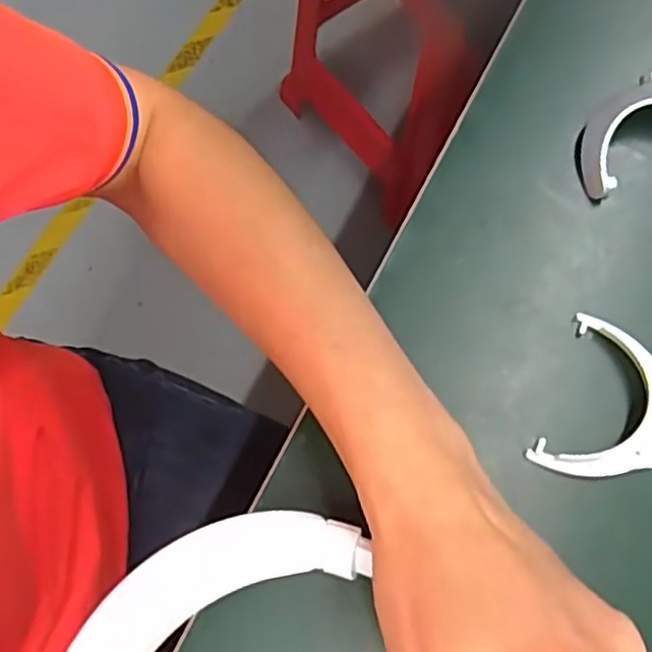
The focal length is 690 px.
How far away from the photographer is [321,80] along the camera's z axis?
113.3 cm

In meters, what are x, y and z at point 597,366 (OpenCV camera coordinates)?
(0.118, 0.017, 0.305)

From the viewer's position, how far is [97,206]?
1097 millimetres

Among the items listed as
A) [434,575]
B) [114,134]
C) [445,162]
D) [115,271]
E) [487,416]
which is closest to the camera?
[434,575]

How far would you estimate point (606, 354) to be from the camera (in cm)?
30.6

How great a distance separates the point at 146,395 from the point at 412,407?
319 millimetres

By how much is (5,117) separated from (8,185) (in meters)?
0.03

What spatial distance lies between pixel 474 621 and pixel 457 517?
30 mm

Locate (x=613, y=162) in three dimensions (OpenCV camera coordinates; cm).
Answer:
(13.8, -7.9, 32.7)

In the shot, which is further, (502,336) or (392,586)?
(502,336)

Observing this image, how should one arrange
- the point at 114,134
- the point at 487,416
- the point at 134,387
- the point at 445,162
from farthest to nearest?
the point at 134,387 → the point at 445,162 → the point at 487,416 → the point at 114,134

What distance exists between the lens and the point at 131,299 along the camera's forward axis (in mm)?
1166

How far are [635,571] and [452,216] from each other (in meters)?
0.17

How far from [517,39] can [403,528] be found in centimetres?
27.0

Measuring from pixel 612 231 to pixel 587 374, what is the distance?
7.4 cm

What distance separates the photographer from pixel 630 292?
323 millimetres

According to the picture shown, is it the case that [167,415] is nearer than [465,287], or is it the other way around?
[465,287]

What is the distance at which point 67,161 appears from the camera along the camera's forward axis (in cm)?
25.3

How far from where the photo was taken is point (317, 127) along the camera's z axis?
1.20 metres

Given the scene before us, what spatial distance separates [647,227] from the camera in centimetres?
33.0

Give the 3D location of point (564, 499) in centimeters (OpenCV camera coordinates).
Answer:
(9.7, 7.0, 29.2)

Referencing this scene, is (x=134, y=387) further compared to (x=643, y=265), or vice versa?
(x=134, y=387)

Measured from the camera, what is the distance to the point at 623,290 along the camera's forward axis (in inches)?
12.73
